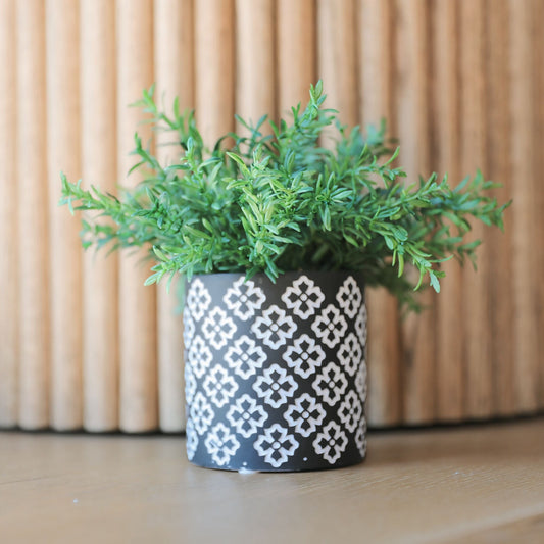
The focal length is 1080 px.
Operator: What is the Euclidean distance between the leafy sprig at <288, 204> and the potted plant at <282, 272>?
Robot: 4.2 cm
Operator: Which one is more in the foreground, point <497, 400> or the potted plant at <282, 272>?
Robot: The potted plant at <282, 272>
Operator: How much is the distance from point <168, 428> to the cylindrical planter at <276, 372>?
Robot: 14.8 cm
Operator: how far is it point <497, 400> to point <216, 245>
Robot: 27.7 cm
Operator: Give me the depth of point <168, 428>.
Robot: 70.6 cm
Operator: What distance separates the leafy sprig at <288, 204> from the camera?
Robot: 55.9 cm
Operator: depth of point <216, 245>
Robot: 58.7 cm
